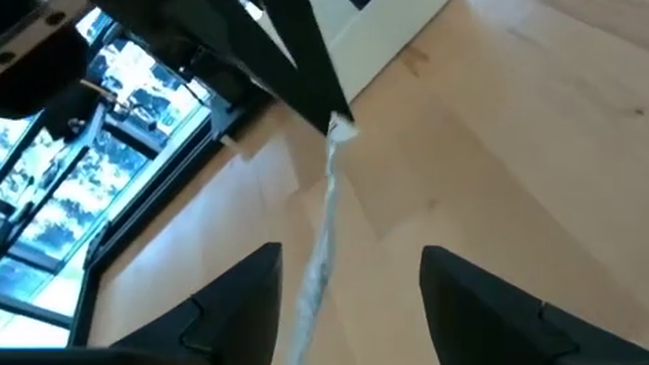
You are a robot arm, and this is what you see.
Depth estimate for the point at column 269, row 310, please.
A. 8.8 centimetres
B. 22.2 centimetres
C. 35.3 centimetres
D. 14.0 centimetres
A.
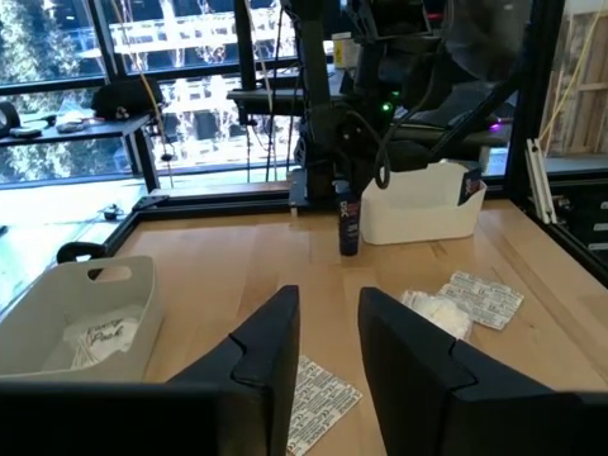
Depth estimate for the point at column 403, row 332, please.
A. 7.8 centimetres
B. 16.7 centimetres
A.
